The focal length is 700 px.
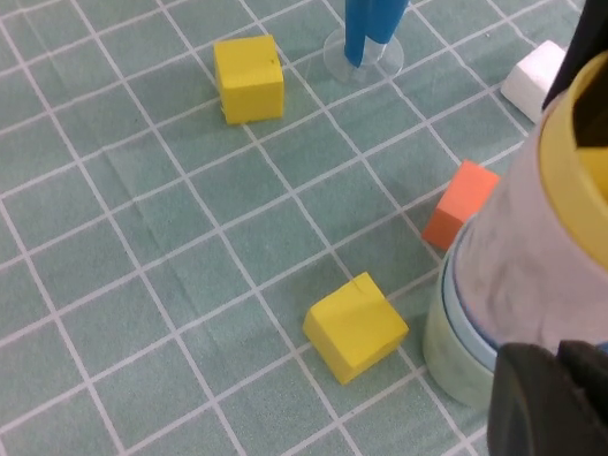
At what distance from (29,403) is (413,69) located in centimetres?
32.0

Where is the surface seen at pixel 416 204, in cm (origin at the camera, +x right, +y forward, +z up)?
(6.9, 43.1, 1.5)

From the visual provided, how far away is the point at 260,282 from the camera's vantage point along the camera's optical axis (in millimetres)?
400

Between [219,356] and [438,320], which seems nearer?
[438,320]

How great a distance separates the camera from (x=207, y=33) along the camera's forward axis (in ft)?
1.611

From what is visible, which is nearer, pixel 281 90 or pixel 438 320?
pixel 438 320

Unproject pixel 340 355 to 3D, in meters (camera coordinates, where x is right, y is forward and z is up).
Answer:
(0.018, 0.343, -0.062)

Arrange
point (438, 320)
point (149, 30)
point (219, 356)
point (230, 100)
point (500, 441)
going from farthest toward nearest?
point (149, 30), point (230, 100), point (219, 356), point (438, 320), point (500, 441)

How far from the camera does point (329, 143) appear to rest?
1.475 feet

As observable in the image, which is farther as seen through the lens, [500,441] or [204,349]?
[204,349]

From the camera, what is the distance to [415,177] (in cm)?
44.0

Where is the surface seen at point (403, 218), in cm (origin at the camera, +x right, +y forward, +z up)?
(6.0, 42.5, 0.6)

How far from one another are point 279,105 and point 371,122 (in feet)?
0.205

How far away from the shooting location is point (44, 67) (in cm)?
46.6

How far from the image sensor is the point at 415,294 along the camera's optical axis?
40.0 centimetres

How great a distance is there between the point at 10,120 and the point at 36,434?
202 mm

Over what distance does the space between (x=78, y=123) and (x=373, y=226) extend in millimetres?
199

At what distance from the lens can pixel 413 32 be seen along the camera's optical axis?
502mm

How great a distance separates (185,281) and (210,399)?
0.069 m

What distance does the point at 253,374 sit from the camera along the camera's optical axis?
37.2 cm

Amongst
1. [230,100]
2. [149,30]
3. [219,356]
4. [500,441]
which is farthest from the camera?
[149,30]

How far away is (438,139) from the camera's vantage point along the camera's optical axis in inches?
17.97

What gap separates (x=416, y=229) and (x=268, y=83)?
126mm
